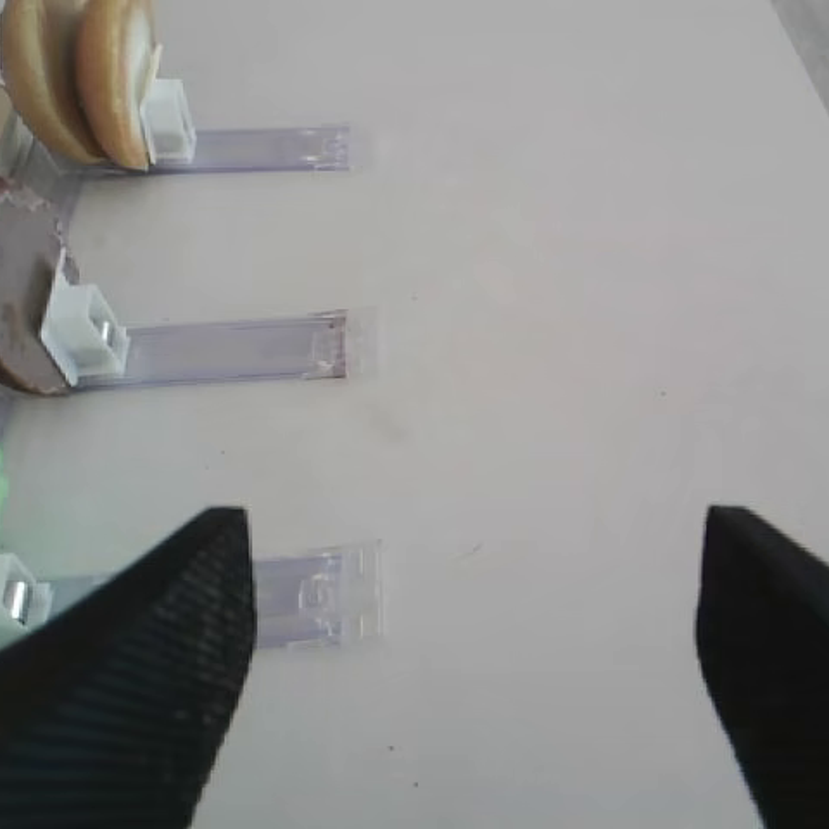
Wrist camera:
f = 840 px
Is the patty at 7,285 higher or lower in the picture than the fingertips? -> higher
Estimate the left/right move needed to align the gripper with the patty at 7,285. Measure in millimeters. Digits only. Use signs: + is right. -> -161
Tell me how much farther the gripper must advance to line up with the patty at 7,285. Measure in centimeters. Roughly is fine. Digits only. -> 18
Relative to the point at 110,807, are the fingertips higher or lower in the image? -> higher
